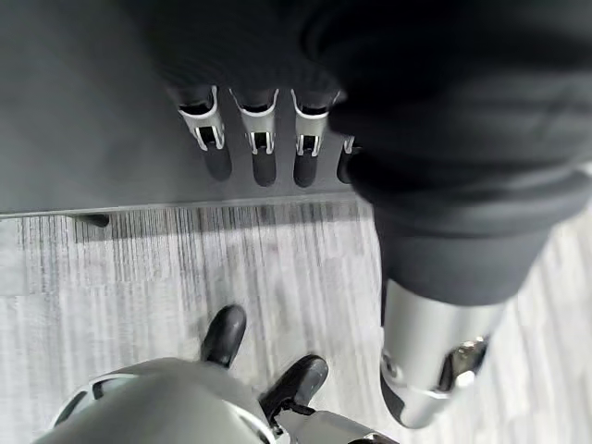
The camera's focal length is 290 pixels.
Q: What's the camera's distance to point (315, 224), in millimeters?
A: about 678 millimeters
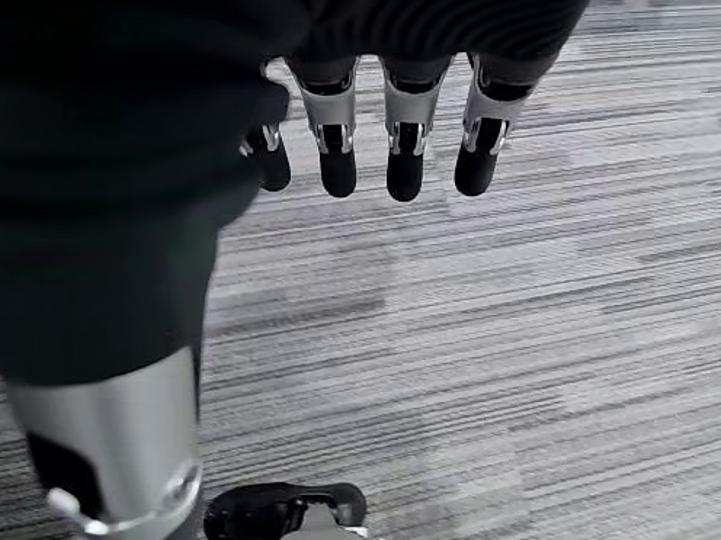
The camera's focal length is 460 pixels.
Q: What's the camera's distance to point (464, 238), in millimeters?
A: about 673 millimeters
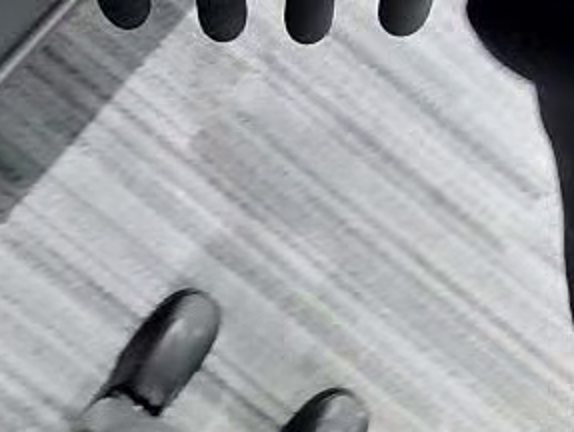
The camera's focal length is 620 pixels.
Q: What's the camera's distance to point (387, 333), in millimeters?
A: about 652 millimeters
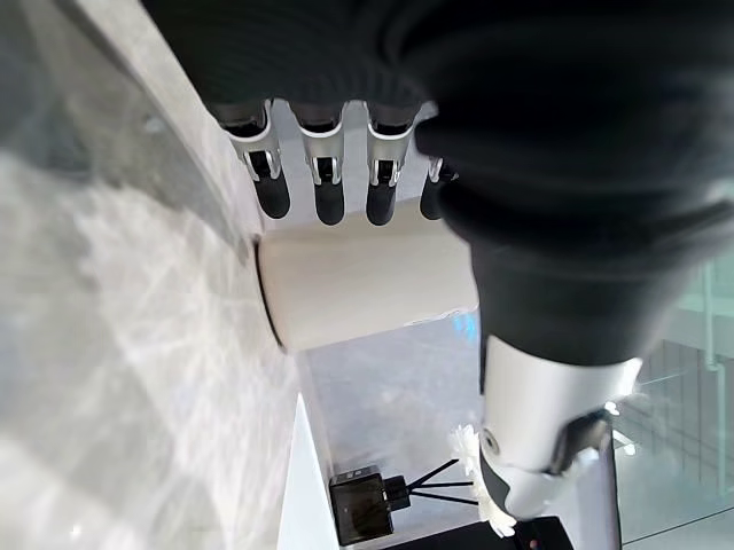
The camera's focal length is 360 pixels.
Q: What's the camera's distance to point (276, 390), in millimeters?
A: about 195 millimeters
